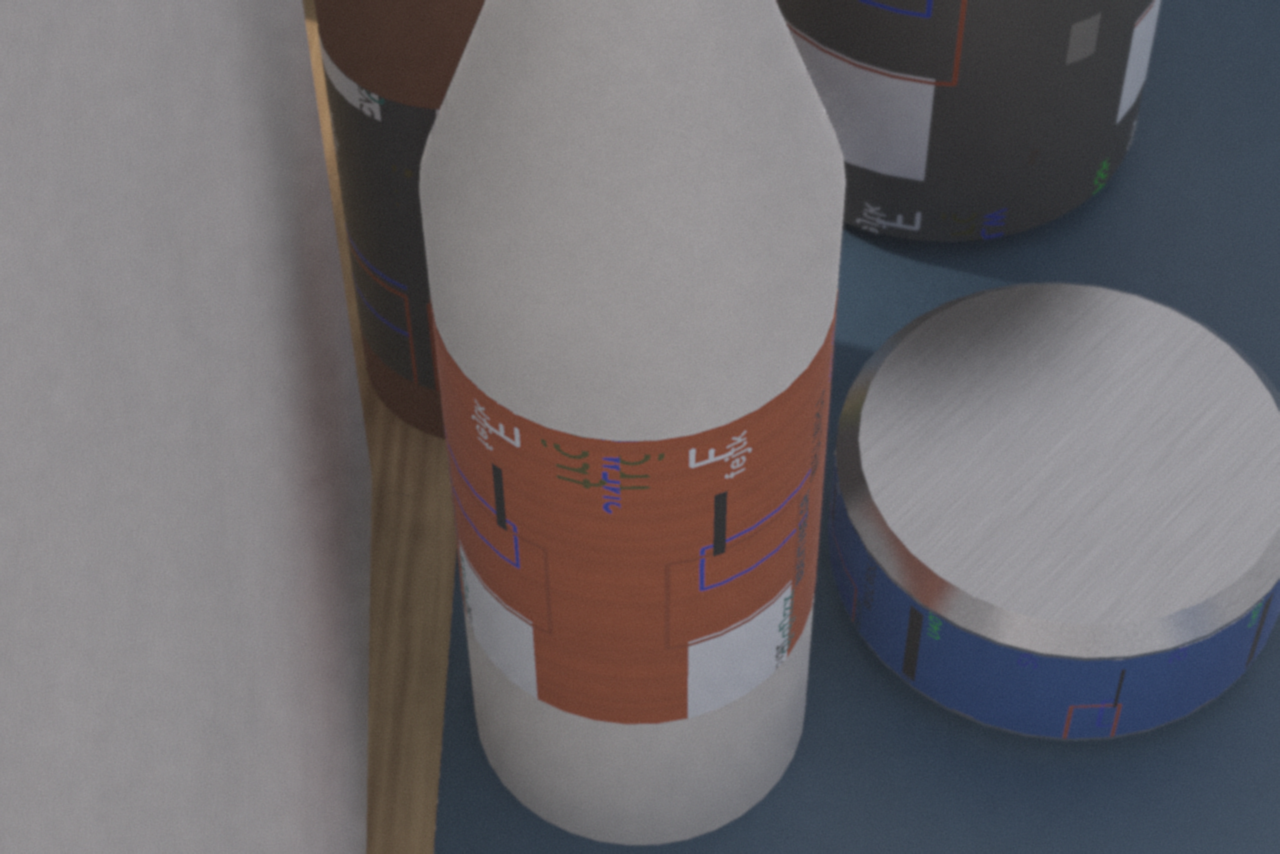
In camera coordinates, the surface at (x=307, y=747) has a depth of thirty-seven centimetres.
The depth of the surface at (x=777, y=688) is forty-four centimetres.
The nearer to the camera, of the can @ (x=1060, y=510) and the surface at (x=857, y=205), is the can @ (x=1060, y=510).
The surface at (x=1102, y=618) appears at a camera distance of forty-five centimetres.
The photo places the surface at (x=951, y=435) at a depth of forty-seven centimetres.
